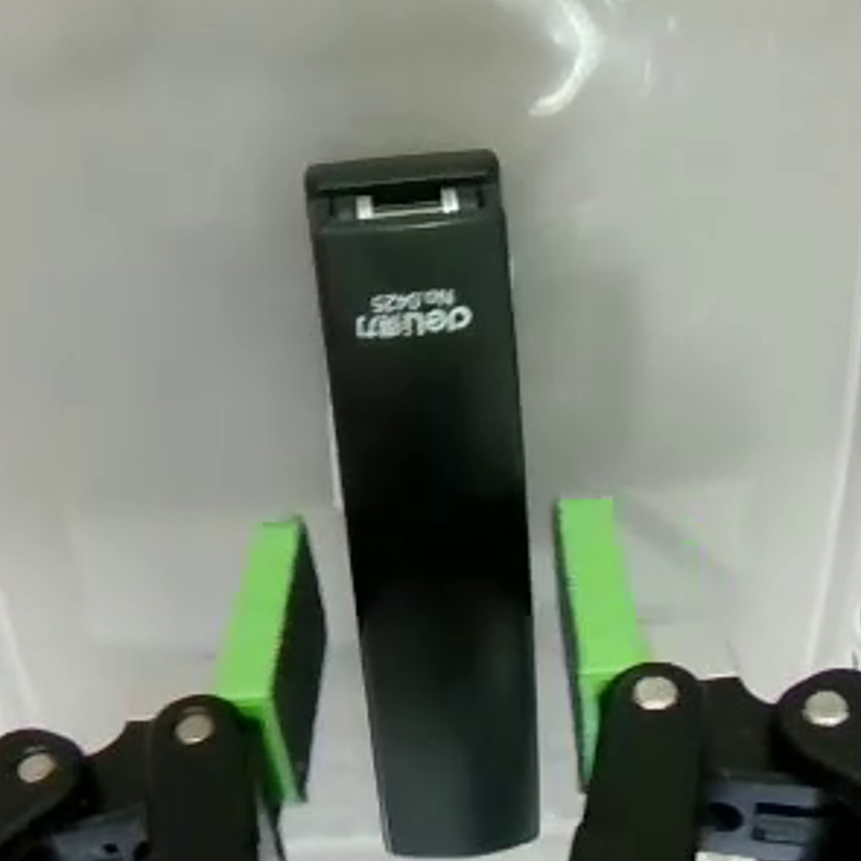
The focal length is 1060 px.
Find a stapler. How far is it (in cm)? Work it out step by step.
Pixel: (424, 500)
Edges: (345, 516), (527, 496)
Apparent span = √((527 - 345)² + (516 - 496)²) = 183 px
Actual span ≈ 2.8 cm
Depth = focal length · actual span / apparent span = 1060 · 2.8 / 183 = 16.2 cm
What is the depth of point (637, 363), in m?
0.196
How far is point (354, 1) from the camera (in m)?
0.172
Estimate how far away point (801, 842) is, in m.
0.089
